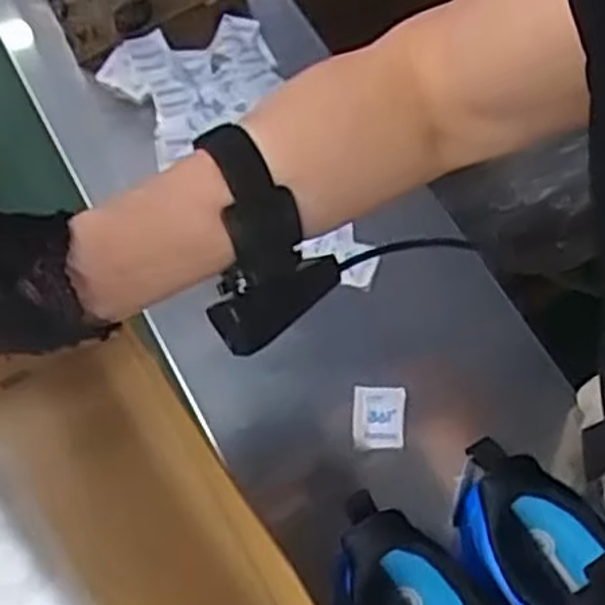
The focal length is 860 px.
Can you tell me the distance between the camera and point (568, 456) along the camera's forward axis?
1.904 ft

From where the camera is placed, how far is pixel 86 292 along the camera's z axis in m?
0.390

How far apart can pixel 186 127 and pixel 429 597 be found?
0.423m

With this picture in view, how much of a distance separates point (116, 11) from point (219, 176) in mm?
394

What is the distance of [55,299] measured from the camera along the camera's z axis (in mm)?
384

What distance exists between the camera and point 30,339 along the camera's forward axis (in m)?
0.404

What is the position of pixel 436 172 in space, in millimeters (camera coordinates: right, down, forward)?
(71, -66, 453)

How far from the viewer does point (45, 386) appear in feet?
1.649

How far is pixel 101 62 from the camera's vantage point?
2.539 feet

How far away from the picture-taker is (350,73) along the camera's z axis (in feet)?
1.422

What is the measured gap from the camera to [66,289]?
38.0cm

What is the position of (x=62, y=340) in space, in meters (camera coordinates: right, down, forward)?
(-0.109, 0.020, 0.407)

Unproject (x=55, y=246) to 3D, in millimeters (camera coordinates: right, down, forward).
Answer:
(-104, -22, 382)

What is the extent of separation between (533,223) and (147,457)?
0.625 meters

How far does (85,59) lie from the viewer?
30.27 inches

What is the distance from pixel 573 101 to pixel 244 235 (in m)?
0.160

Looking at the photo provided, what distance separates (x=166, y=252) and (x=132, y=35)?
421mm
